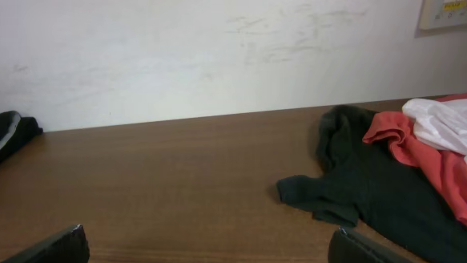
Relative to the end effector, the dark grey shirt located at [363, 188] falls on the right.
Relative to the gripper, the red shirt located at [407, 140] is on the right.
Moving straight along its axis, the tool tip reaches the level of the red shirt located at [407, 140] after 28 cm.
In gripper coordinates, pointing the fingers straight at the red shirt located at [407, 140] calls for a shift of 29 cm right and 8 cm down.
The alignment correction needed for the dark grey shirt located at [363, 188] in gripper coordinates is 20 cm right and 12 cm down.
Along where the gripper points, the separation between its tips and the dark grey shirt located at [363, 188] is 21 cm.
